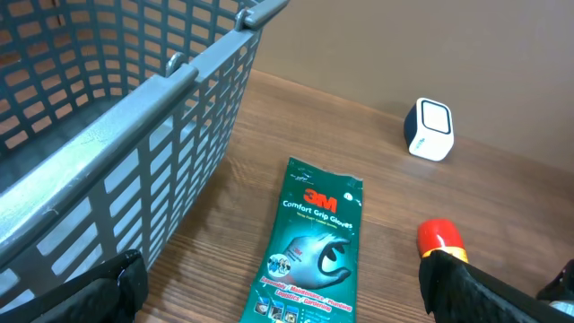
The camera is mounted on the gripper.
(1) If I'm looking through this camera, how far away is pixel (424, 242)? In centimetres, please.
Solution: 45 cm.
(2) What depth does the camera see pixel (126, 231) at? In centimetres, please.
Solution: 19 cm.
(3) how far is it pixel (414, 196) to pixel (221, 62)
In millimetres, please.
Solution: 491 mm.
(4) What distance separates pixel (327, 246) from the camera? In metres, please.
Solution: 0.41 m.
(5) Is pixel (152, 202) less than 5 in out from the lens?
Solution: No.
